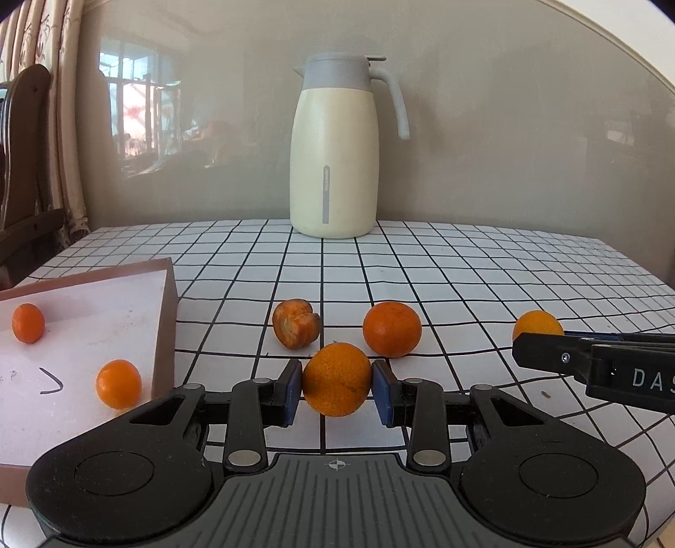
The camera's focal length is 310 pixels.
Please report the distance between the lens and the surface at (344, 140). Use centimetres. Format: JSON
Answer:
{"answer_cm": 38.4}
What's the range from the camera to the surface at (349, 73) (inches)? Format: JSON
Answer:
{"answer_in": 13.7}
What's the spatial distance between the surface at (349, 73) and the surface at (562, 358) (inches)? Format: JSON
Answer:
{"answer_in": 16.0}
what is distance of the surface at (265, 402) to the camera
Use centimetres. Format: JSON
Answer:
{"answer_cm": 9.8}
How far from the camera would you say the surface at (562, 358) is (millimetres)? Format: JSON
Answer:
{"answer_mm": 115}
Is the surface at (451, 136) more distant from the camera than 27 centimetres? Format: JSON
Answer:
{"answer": true}
